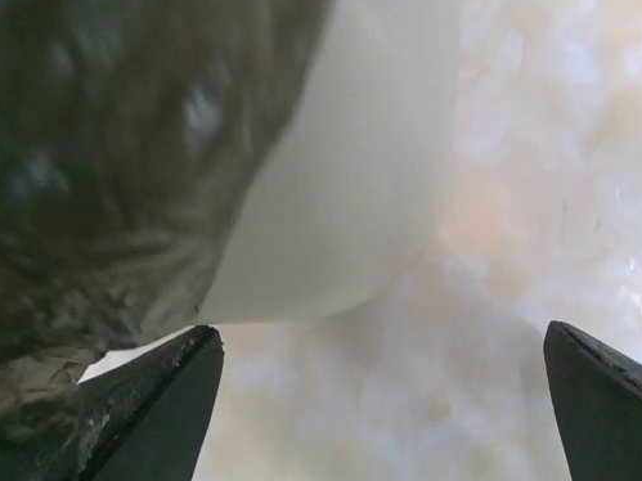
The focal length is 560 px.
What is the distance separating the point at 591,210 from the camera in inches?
6.66

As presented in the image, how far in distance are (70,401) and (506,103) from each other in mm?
156

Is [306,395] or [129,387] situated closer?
[129,387]

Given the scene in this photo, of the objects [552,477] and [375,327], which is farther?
[375,327]

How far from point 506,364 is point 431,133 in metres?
0.083

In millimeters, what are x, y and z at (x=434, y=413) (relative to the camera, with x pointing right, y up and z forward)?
(37, -57, 177)

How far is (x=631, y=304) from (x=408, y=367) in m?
0.074

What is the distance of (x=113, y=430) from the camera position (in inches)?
3.75

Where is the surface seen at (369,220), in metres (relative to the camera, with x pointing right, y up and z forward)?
(0.017, 0.007, 0.189)

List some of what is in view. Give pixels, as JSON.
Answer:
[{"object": "bag", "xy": [45, 139]}]

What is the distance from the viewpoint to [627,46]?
0.570 ft

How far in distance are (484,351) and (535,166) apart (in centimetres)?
6.4

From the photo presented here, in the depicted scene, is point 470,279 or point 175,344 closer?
point 175,344

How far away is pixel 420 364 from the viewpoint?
0.596 ft

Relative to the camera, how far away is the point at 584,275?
0.167m

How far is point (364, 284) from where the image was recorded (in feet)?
0.632

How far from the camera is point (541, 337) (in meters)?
0.168

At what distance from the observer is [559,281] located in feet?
0.555
